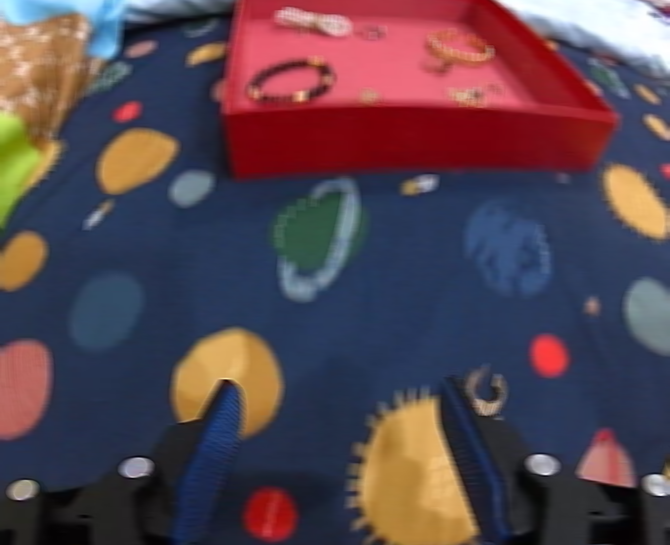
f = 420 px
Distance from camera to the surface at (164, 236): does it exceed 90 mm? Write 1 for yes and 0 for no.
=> 1
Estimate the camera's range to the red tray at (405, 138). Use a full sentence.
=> The distance between the lens and the red tray at (405, 138) is 208 mm.
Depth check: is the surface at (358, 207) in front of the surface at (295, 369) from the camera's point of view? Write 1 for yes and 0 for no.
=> 0
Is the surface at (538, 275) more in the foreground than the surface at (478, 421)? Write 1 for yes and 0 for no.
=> 0
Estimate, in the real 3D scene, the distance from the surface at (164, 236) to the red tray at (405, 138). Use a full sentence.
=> Measured in 3D, the distance from the surface at (164, 236) to the red tray at (405, 138) is 134 mm.
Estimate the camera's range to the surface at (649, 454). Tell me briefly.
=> The scene depth at the surface at (649, 454) is 144 mm.
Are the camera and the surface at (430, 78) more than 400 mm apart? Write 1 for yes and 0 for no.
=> 0
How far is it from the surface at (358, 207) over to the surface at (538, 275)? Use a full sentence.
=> In the real scene, the surface at (358, 207) and the surface at (538, 275) are separated by 100 mm, point to point.
